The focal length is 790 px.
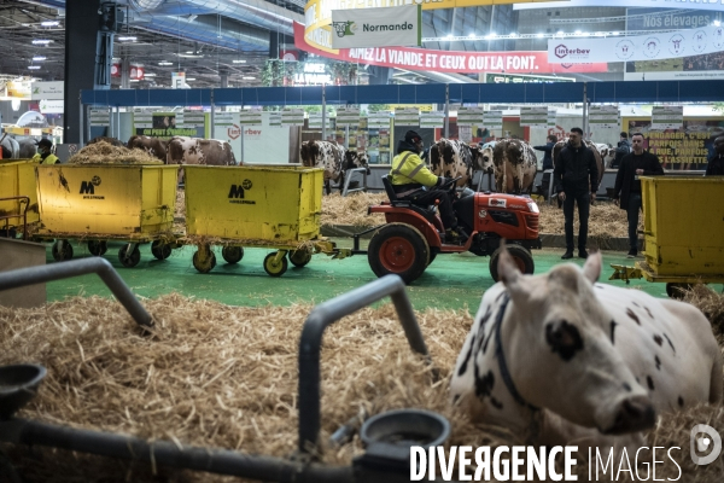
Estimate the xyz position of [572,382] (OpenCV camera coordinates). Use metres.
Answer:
(0.63, 0.42, 2.35)

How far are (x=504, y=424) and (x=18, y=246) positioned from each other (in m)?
4.94

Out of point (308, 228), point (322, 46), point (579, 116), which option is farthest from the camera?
point (579, 116)

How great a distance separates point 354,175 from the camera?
1848cm

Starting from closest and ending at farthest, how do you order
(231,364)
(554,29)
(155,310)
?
1. (231,364)
2. (155,310)
3. (554,29)

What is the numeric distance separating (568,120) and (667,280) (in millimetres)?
17923

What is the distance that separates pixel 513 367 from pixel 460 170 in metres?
12.6

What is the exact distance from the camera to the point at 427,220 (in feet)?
29.4

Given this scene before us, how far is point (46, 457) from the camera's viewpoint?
3.00 metres

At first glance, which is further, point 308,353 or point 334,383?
point 334,383

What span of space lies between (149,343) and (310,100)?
15416 millimetres

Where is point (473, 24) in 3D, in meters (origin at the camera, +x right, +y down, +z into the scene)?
(4.20, -8.16, 29.61)

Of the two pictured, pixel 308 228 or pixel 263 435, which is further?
pixel 308 228

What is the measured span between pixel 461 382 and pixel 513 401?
11.6 inches

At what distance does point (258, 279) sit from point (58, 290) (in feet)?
7.29

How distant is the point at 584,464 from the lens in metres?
2.72

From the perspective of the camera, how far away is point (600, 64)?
27.2 metres

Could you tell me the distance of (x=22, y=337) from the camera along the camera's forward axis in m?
4.11

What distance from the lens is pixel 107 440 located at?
2.68 m

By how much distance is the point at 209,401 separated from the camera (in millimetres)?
3201

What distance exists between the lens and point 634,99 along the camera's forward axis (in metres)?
16.1

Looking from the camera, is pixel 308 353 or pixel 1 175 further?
pixel 1 175

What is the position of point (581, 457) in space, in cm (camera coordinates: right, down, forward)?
(76, 75, 272)
